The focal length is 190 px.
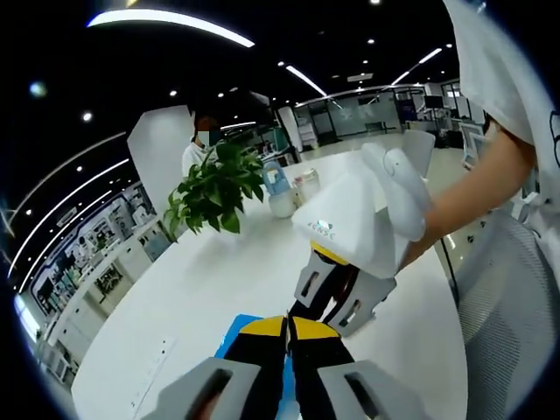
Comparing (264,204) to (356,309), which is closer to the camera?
(356,309)

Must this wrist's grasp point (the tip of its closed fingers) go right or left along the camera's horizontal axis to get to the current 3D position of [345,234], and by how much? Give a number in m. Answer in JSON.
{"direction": "right", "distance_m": 0.025}

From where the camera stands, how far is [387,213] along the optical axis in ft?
0.29

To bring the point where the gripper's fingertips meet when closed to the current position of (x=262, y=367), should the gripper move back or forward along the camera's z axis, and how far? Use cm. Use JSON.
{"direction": "back", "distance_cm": 6.3}

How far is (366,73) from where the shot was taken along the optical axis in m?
3.28

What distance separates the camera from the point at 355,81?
3860 millimetres

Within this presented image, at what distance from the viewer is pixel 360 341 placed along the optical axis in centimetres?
23.0

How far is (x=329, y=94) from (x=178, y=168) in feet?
15.25

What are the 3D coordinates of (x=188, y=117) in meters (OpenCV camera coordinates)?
(-1.868, -1.993, 2.672)

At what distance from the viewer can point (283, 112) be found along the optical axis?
467.2 cm

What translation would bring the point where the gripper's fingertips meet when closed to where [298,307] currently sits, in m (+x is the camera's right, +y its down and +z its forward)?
(0.007, 0.025, 0.055)

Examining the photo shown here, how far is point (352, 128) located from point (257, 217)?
17.382 ft

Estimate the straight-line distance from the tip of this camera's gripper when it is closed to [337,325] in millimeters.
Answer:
56

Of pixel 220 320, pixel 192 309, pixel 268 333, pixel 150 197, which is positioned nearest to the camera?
pixel 268 333

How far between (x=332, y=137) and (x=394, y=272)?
5.76m

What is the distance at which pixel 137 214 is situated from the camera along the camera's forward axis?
2296 mm

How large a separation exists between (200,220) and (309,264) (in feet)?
1.43

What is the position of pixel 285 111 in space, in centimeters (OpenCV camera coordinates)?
(-6.7, -326.4, 465.4)

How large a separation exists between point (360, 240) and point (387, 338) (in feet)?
0.80

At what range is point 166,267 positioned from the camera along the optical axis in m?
0.69

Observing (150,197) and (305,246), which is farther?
(150,197)

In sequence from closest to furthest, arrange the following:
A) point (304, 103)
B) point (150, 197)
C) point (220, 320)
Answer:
point (220, 320) → point (150, 197) → point (304, 103)

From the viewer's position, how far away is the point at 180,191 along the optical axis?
1.659 feet

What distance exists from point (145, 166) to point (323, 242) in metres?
3.16

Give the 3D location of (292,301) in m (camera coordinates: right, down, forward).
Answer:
(0.010, 0.160, 0.355)

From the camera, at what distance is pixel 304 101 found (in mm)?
4729

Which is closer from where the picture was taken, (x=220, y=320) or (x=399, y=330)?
(x=399, y=330)
